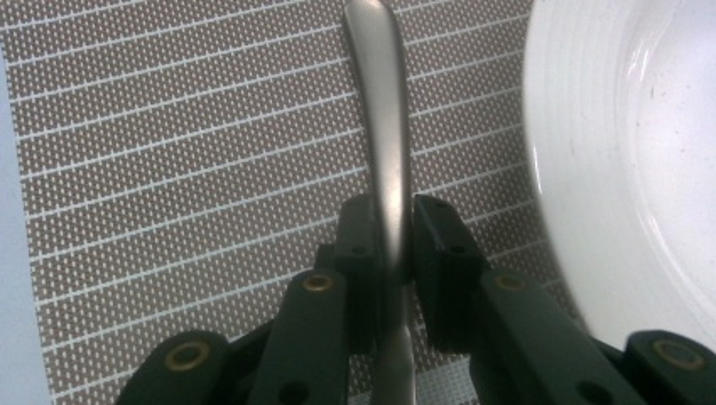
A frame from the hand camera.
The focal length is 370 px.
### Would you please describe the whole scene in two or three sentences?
A black gripper reaches in from the bottom of the view, with its fingers on either side of a long, shiny metal utensil. Beneath it is a woven brown-and-white placemat with pale stripes. Part of a white dish shows on the right, and a strip of plain, light bluish-grey surface is visible on the left.

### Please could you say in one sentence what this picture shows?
The picture shows a black gripper closed around a silver metal utensil over a striped woven placemat, beside a white dish.

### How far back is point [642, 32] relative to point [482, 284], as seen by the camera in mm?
36

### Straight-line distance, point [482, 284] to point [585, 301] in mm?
27

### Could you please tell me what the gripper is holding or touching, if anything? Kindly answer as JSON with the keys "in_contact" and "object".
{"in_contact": true, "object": "long silver metal utensil"}

